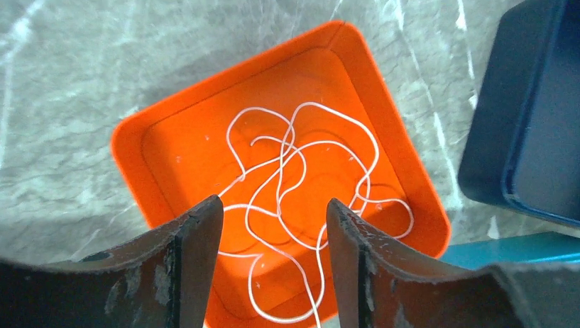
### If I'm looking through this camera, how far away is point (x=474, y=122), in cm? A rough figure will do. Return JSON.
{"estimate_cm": 28}

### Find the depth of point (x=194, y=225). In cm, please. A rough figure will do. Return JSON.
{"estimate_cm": 10}

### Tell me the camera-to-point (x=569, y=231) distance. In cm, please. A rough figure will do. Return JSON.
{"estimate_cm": 29}

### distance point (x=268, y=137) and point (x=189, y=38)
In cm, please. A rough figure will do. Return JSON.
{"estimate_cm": 10}

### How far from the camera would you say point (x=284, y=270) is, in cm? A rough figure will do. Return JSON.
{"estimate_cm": 26}

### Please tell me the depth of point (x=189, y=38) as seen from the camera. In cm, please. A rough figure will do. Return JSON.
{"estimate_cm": 25}

